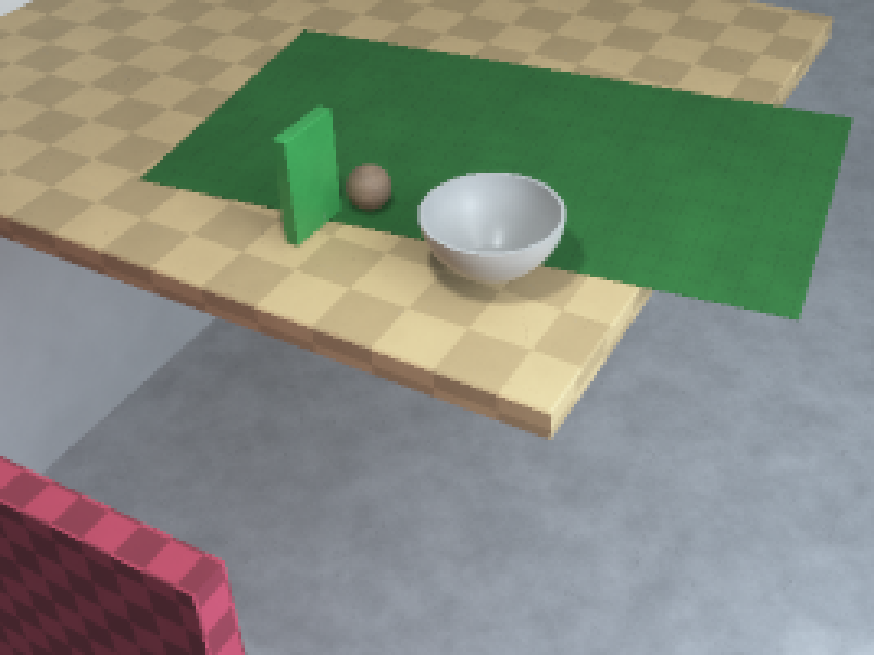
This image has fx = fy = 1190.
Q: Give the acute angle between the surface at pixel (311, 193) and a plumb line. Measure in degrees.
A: 0 degrees.
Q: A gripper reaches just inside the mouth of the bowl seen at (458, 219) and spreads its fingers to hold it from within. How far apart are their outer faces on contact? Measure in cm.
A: 11.0 cm.
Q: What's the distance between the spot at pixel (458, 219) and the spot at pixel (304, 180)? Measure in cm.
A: 13.0 cm.
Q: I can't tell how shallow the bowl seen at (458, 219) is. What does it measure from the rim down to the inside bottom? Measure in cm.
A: 5.0 cm.
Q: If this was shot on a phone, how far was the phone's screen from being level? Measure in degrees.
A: 50 degrees.
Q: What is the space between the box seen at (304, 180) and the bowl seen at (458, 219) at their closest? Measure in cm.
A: 9.8 cm.
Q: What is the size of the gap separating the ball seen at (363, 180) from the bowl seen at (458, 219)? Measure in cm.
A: 6.7 cm.
